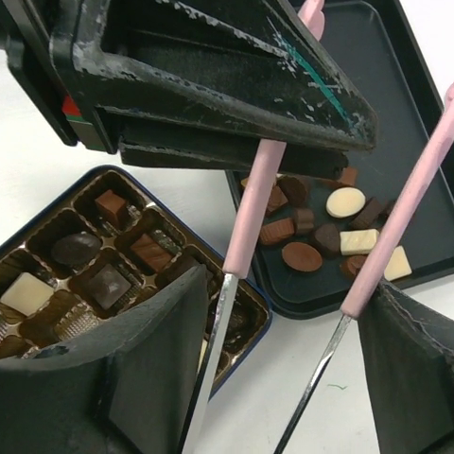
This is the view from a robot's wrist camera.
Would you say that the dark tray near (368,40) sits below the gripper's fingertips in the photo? No.
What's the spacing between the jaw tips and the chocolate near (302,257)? Approximately 21.6 centimeters.
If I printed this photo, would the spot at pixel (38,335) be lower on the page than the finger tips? Yes.
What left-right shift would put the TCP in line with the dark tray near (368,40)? 9.7 centimeters right.
